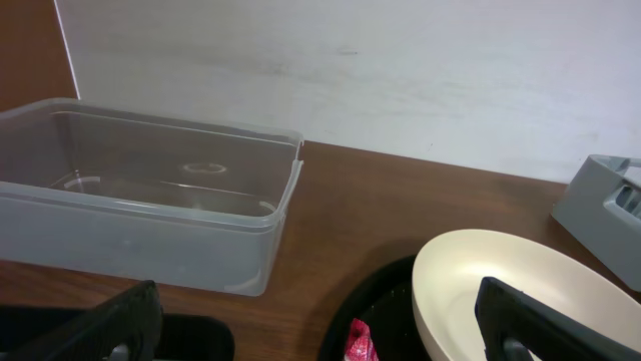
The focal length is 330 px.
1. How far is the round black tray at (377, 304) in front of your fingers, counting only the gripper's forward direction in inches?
about 5.9 inches
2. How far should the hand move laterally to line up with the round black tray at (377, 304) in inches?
right 2.0 inches
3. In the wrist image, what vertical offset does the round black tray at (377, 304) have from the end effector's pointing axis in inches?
down 6.4 inches
